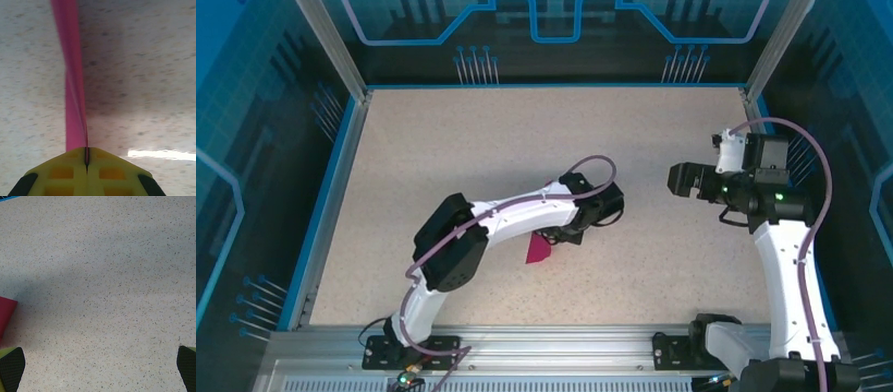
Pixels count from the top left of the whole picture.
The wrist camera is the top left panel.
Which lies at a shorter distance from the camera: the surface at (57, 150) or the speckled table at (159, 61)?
speckled table at (159, 61)
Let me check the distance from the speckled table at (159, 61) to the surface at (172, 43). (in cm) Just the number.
1.6
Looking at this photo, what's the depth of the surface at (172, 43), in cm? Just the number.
12.1
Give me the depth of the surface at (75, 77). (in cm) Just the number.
14.9
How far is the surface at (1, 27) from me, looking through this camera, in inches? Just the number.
6.4
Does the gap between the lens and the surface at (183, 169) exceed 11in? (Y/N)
N
